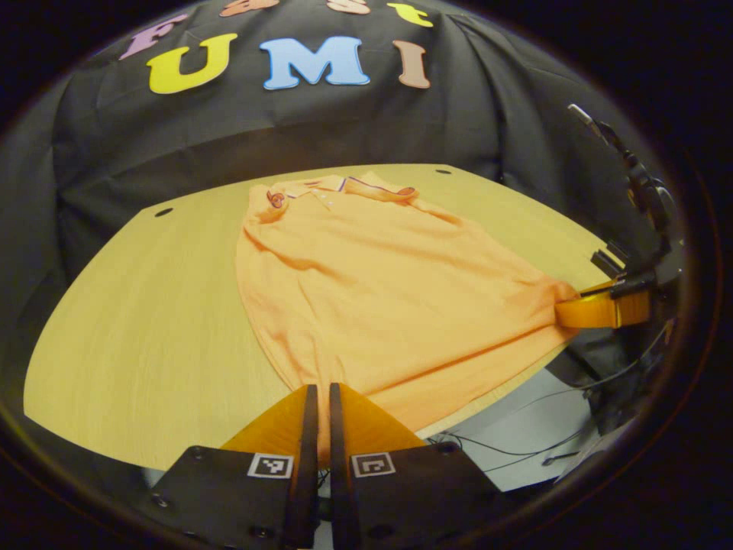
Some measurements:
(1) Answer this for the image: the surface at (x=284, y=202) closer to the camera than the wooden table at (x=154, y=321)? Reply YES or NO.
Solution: NO
